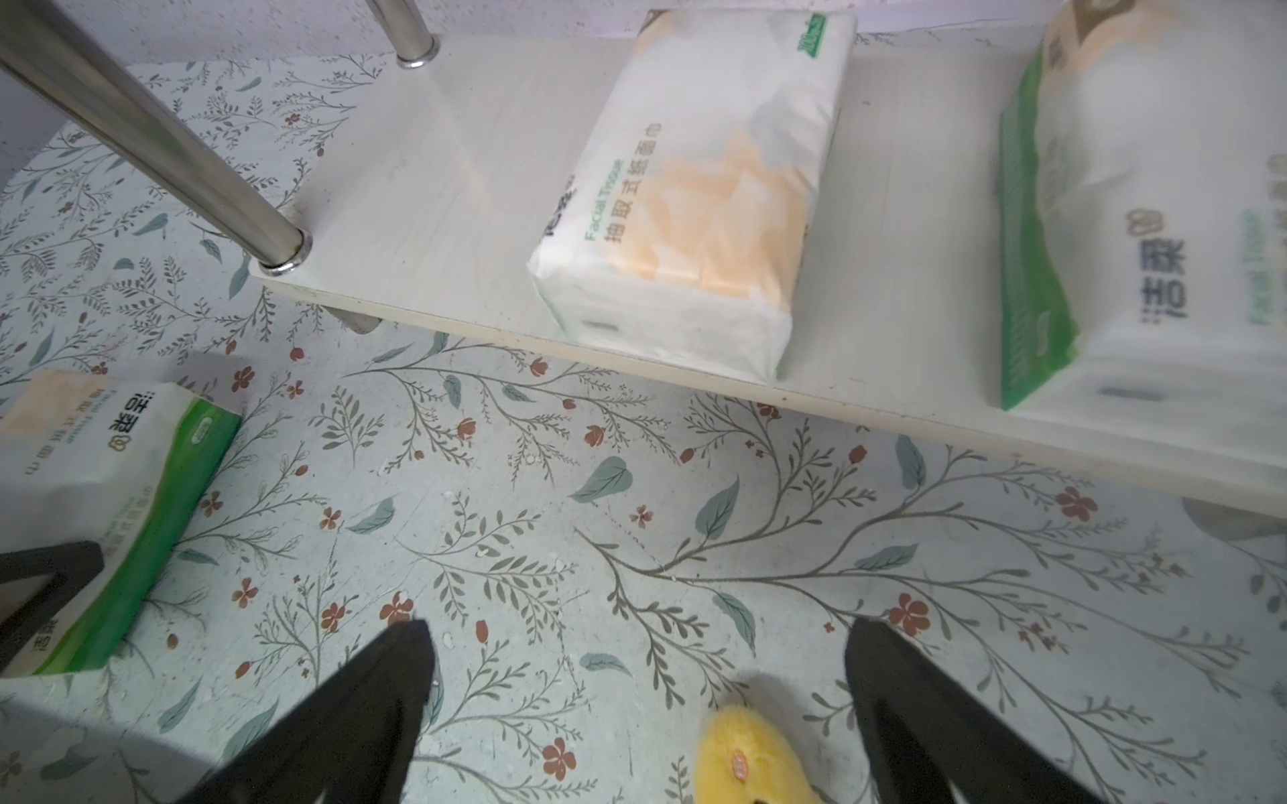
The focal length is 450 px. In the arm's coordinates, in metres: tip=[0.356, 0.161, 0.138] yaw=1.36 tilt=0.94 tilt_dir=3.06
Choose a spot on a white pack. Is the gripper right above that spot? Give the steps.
White pack: pixel (663, 266)
Spot straight below the gripper: (686, 642)
Gap right in the image ≈ 0.007 m, ignoring height (the point only appears left of the landing spot because of the viewpoint)
Gap up in the image ≈ 0.096 m
Image right, in the arm's axes = (cos(yaw), sin(yaw)) = (cos(1.36), sin(1.36)) = (0.209, 0.978)
Image up, in the arm's axes = (-sin(yaw), cos(yaw)) = (-0.978, 0.209)
Move = gap right · image right + gap up · image up = 0.007 · (0.209, 0.978) + 0.096 · (-0.978, 0.209) = (-0.092, 0.027) m
Target = tip + move = (0.356, 0.161) + (-0.092, 0.027) = (0.264, 0.188) m
Distance to move = √((-0.092)² + 0.027²) = 0.096 m
Lined up (within 0.02 m)? 0.096 ≥ 0.02, so no
